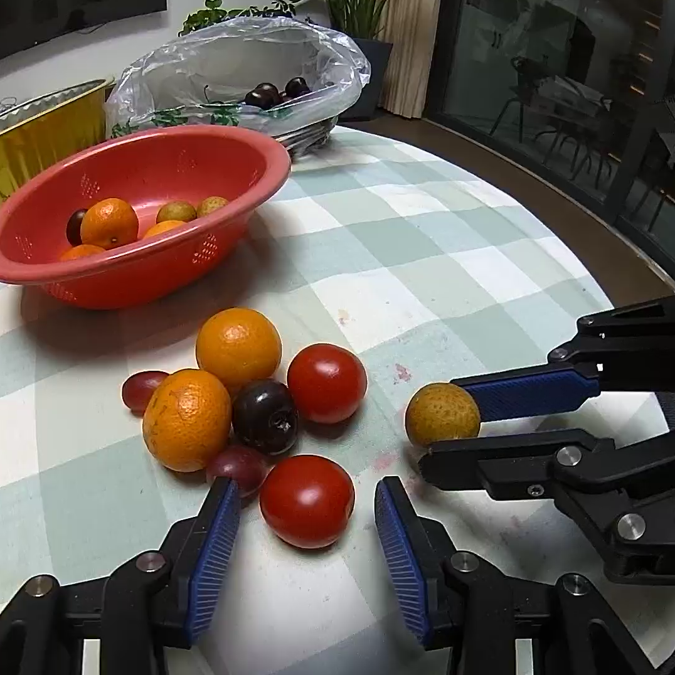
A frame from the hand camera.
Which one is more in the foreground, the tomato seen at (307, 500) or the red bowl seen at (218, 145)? The tomato
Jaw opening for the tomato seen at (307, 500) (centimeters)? 3.1 cm
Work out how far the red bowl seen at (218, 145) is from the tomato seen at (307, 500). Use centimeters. 25.4 cm
